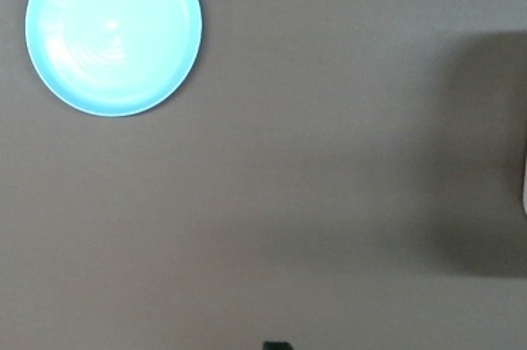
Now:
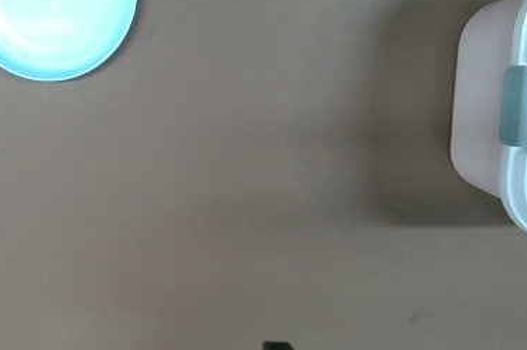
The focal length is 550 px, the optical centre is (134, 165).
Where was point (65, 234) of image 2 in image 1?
[119, 268]
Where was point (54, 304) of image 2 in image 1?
[105, 337]
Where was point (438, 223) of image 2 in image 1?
[509, 273]
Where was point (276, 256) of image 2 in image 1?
[334, 299]
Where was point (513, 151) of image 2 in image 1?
out of view
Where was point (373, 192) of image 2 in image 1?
[439, 238]
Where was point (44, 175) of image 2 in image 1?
[101, 208]
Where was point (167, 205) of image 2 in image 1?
[223, 243]
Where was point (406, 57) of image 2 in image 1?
[476, 100]
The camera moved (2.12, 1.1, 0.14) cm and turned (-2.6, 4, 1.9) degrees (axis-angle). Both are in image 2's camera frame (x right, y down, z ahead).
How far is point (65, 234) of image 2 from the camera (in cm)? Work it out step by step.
In image 1: (119, 268)
Lens distortion: small
Corrected for the turn = (119, 268) rotated by (2.6, -4, -1.9) degrees = (84, 244)
Disparity in x = 84 - 65 = 19 px
Pixels from centre = 84 - 134 = -50 px
Depth = (focal length × move right - pixels from centre × move ahead) / disparity = (550 × 2.12 - (-50) × 0.14) / 19 = (1166 - (-7)) / 19 = 1173 / 19 = 61.7 cm
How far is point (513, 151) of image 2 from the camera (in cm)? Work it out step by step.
In image 1: out of view, so can't triangulate
Depth ≈ 44.7 cm
